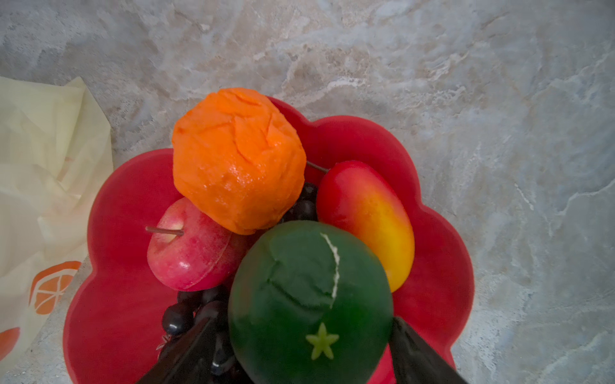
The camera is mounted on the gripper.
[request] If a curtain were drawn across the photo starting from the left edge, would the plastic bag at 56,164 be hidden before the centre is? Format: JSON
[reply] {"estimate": "yes"}
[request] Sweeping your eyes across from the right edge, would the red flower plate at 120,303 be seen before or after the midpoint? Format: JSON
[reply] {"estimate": "after"}
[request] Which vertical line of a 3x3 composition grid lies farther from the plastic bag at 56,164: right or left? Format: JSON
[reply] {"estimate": "right"}
